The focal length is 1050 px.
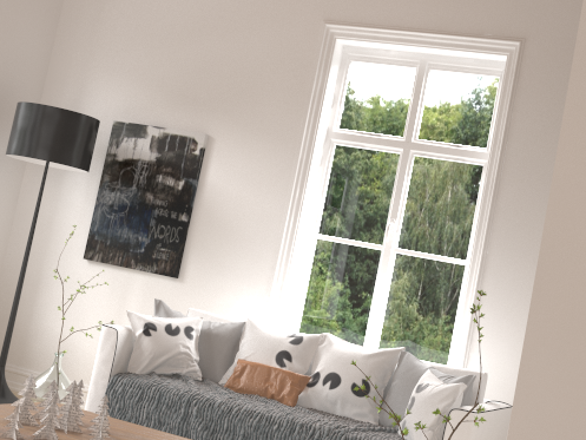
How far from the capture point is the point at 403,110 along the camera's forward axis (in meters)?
6.26

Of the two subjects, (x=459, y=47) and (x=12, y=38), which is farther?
(x=12, y=38)

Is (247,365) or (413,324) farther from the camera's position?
(413,324)

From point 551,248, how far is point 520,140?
3.54 m

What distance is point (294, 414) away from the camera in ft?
16.2

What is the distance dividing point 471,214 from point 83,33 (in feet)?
9.45

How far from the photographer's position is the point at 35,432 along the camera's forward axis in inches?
153

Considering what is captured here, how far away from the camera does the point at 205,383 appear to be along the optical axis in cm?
534

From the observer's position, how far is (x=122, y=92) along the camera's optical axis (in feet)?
22.3

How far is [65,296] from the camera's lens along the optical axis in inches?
266

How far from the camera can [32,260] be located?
689 centimetres

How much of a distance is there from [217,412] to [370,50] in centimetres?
254

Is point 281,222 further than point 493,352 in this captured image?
Yes

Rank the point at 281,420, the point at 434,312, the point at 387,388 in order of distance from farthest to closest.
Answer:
1. the point at 434,312
2. the point at 387,388
3. the point at 281,420

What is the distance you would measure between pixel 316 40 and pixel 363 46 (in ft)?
0.96

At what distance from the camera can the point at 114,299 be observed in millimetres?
6615

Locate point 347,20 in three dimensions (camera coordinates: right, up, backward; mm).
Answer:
(327, 1202, -6252)

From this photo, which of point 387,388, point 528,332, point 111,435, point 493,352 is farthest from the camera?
point 493,352

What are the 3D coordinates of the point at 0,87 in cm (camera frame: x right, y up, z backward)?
(-186, 84, -665)

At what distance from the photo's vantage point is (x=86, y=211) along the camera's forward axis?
6781mm

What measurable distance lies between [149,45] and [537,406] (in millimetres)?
4951

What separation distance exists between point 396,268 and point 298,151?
35.6 inches

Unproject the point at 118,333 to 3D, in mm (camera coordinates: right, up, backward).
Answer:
(-867, -561, -5254)
